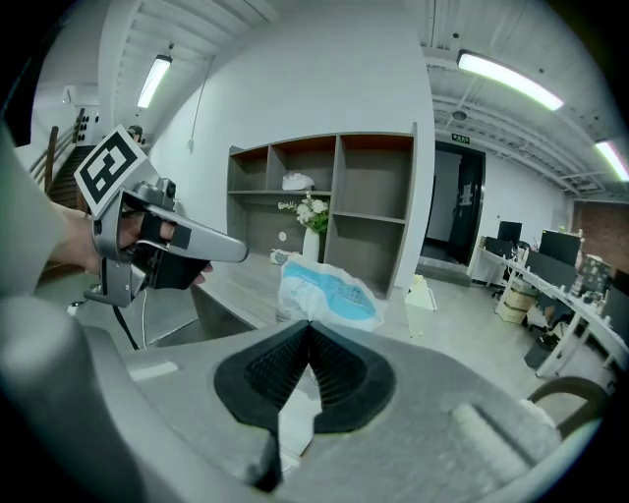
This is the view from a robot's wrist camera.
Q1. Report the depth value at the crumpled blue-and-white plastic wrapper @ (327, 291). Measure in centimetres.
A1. 12.5 cm

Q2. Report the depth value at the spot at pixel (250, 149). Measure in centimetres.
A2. 61.0 cm

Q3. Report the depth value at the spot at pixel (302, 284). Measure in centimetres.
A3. 13.1 cm

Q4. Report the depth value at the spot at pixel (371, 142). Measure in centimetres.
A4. 44.5 cm

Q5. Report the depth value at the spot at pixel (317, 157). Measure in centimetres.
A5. 59.8 cm

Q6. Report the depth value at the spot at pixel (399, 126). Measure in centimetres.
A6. 42.2 cm

